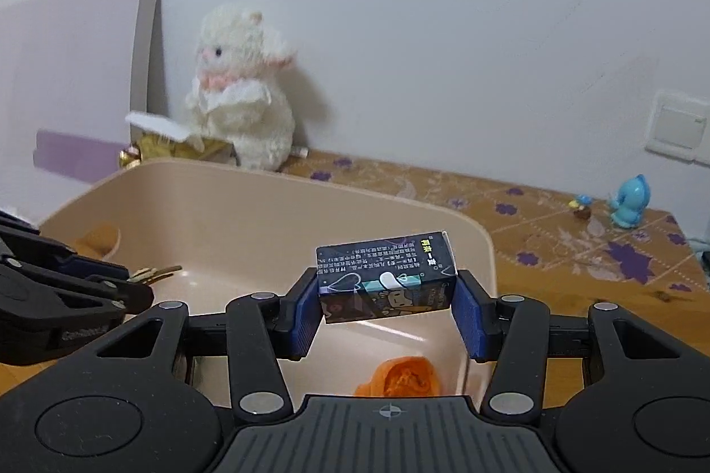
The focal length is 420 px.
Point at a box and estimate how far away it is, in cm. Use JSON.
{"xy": [371, 279], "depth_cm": 13.0}
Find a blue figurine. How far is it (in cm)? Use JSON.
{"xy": [629, 203], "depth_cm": 48.4}
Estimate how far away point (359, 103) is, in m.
0.602
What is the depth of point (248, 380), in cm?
6.3
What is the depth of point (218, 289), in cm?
35.2
